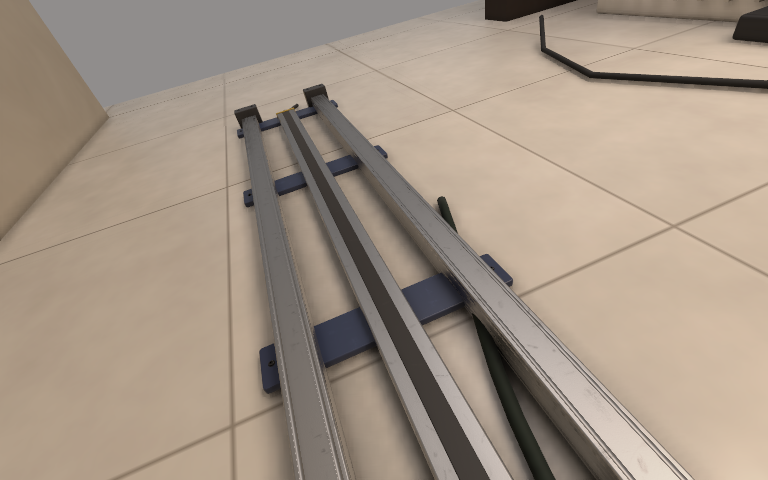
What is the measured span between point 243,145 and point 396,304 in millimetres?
818

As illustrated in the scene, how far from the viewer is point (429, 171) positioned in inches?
28.06

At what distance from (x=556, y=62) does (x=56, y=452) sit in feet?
4.45

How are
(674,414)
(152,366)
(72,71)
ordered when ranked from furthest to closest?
(72,71)
(152,366)
(674,414)

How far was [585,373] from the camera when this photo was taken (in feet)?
1.02

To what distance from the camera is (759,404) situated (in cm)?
30.3

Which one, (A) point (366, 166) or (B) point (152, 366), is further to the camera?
(A) point (366, 166)

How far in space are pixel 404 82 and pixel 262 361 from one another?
3.485ft

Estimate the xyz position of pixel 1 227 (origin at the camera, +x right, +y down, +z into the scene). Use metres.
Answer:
(-0.936, -0.031, 0.864)

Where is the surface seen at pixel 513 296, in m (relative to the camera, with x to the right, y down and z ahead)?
(0.143, 0.062, 0.390)

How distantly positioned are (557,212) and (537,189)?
0.07m

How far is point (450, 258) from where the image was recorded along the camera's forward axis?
1.488 feet

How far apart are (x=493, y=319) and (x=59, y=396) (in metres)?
0.55

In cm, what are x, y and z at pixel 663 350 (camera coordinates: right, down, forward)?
(28.0, 11.1, 35.3)

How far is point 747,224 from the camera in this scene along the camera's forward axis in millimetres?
455

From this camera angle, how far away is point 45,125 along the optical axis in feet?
3.87

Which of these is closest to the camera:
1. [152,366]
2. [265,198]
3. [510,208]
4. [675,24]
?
[152,366]

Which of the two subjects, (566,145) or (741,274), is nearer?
(741,274)

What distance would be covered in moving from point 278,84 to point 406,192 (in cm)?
121.3

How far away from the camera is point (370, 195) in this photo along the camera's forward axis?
2.248 ft

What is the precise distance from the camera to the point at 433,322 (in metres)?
0.43

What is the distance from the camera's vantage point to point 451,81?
1.12m

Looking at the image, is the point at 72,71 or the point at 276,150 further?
the point at 72,71
